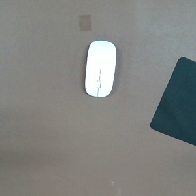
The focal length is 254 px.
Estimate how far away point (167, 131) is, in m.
0.553
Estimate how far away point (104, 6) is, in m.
0.498
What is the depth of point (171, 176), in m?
0.576
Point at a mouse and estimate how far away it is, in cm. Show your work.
Location: (100, 68)
Edges: (98, 97), (102, 40)
Size in pixels = sqrt((102 - 98)**2 + (97 - 40)**2) = 57 px
Physical size ~ 11.3 cm
Depth = focal length * physical size / size in pixels = 254 * 11.3 / 57 = 50.4 cm
